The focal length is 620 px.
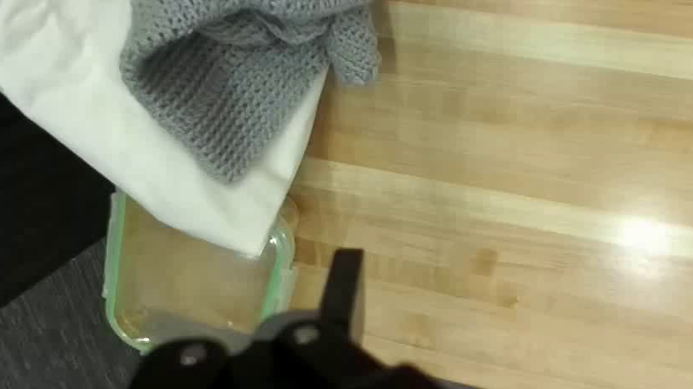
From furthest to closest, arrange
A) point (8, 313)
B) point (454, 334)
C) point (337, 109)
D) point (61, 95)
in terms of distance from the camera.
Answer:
point (8, 313) > point (454, 334) > point (337, 109) > point (61, 95)

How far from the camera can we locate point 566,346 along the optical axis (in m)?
0.505

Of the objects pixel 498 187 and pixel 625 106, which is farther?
pixel 498 187

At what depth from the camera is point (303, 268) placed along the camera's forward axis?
1.885 feet

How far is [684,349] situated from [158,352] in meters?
0.479

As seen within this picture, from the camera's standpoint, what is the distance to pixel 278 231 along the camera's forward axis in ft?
1.615

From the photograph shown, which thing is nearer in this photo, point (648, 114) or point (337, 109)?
point (648, 114)

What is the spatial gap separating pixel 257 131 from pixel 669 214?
0.993ft

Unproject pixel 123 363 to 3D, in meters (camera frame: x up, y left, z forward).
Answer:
(-0.645, 0.838, 2.463)

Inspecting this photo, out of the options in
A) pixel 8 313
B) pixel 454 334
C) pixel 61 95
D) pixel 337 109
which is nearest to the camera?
pixel 61 95

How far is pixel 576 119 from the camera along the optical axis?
1.397 ft

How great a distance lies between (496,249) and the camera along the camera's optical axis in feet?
1.616

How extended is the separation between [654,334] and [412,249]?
0.685 feet

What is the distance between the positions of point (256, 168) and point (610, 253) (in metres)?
0.274

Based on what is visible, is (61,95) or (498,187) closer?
(61,95)

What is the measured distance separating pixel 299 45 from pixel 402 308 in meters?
0.252

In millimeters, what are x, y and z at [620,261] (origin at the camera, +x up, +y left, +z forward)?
(-52, -212, 456)

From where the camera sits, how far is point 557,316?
49.7 cm

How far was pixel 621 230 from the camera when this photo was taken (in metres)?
0.446

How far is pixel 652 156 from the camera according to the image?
1.365 feet

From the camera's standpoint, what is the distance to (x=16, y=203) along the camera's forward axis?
838 mm

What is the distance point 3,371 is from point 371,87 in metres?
2.815

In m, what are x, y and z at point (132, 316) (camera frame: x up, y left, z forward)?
(-0.111, 0.192, 0.590)
